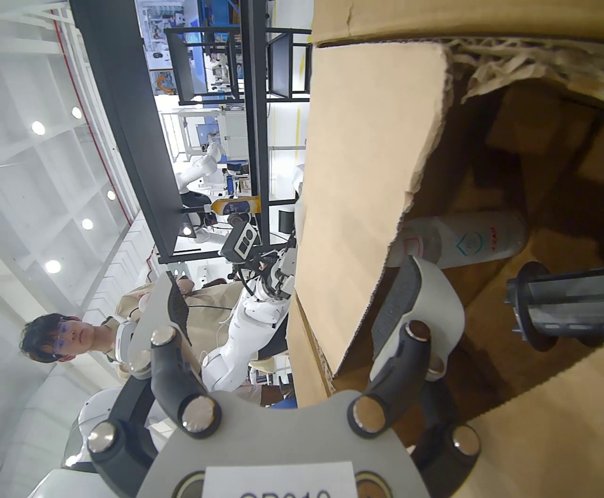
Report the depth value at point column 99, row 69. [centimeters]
Maybe 40.4 cm.
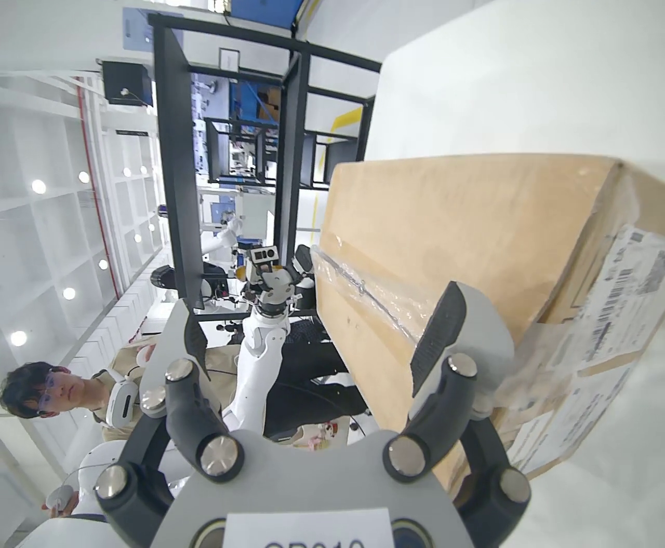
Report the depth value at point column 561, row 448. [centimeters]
Maybe 19.2 cm.
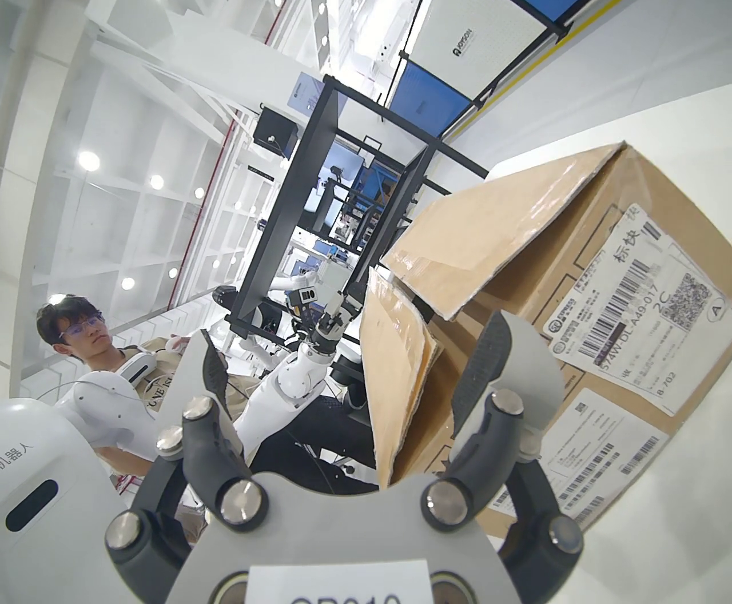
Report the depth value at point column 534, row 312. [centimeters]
Maybe 15.0 cm.
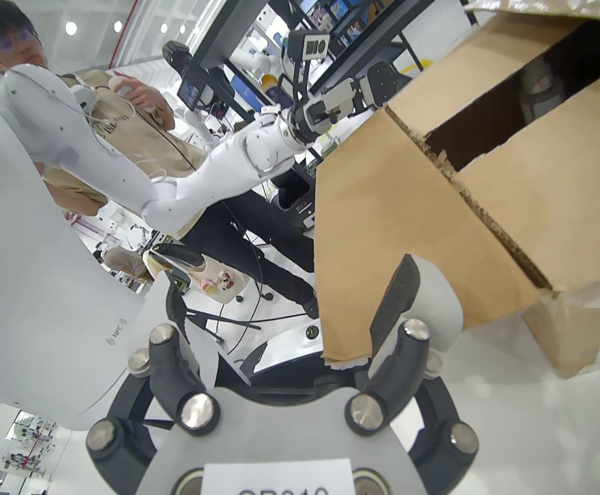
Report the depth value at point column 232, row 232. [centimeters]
Maybe 88.5 cm.
